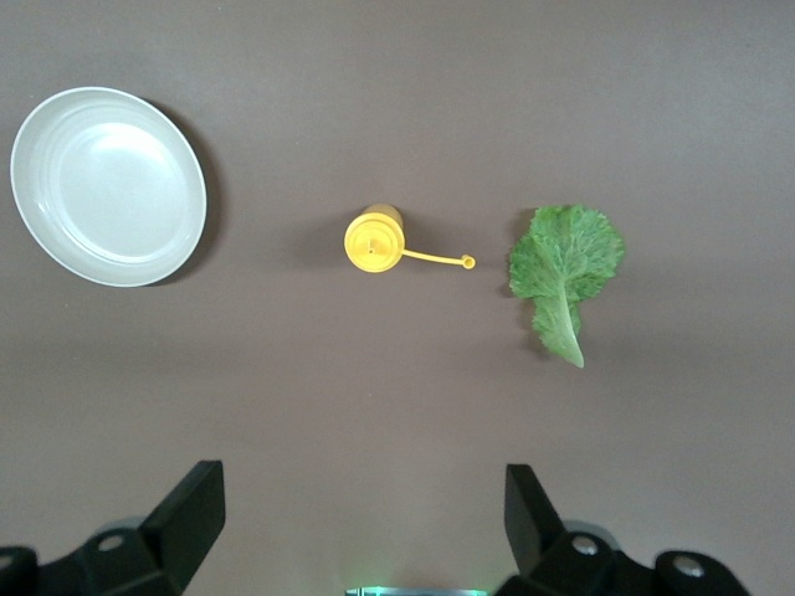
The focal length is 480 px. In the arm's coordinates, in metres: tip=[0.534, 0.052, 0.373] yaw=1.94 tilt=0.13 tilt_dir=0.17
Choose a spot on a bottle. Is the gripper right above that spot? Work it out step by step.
Bottle: pixel (374, 237)
Spot straight below the gripper: (396, 270)
Offset right in the image ~ -0.012 m
Offset up in the image ~ 0.054 m
Image right, in the arm's axes = (cos(yaw), sin(yaw)) = (cos(1.94), sin(1.94)) = (-0.361, 0.933)
Image up, in the arm's axes = (-sin(yaw), cos(yaw)) = (-0.933, -0.361)
Move = offset right * image right + offset up * image up = -0.012 * (-0.361, 0.933) + 0.054 * (-0.933, -0.361) = (-0.046, -0.031) m
Goal = tip + move = (0.534, 0.052) + (-0.046, -0.031) = (0.488, 0.021) m
Length of the move = sqrt((-0.046)**2 + (-0.031)**2) = 0.055 m
Lined up (within 0.02 m)? 0.055 >= 0.02, so no
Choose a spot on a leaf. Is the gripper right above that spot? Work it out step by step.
Leaf: pixel (567, 262)
Spot straight below the gripper: (396, 270)
Offset right in the image ~ 0.179 m
Offset up in the image ~ 0.011 m
Image right, in the arm's axes = (cos(yaw), sin(yaw)) = (cos(1.94), sin(1.94)) = (-0.361, 0.933)
Image up, in the arm's axes = (-sin(yaw), cos(yaw)) = (-0.933, -0.361)
Move = offset right * image right + offset up * image up = 0.179 * (-0.361, 0.933) + 0.011 * (-0.933, -0.361) = (-0.075, 0.163) m
Goal = tip + move = (0.534, 0.052) + (-0.075, 0.163) = (0.459, 0.215) m
Length of the move = sqrt((-0.075)**2 + 0.163**2) = 0.179 m
Lined up (within 0.02 m)? 0.179 >= 0.02, so no
